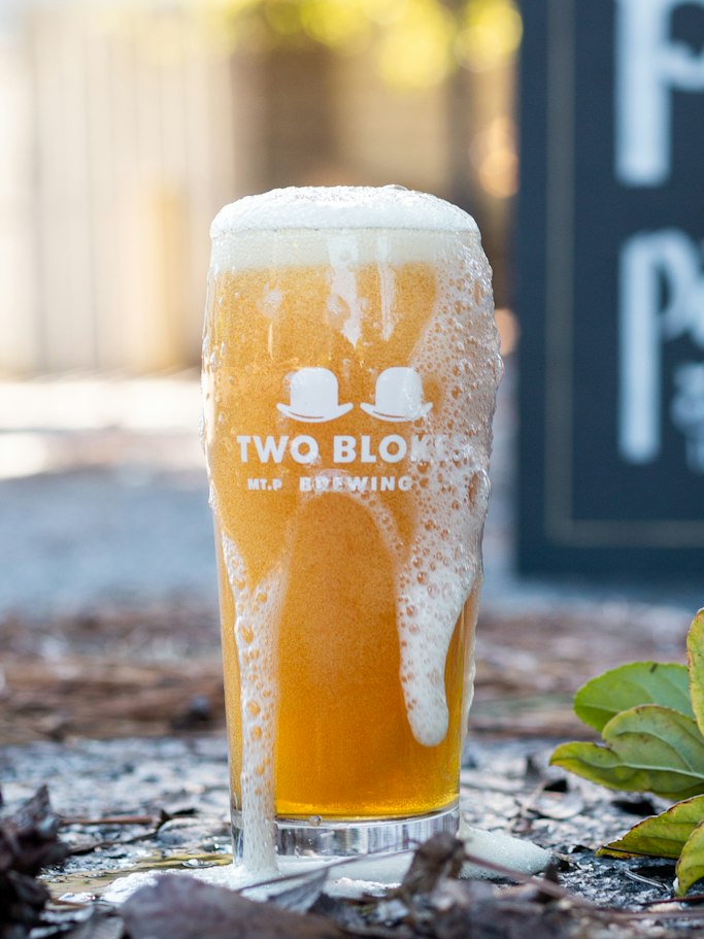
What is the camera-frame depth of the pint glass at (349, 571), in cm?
63.3
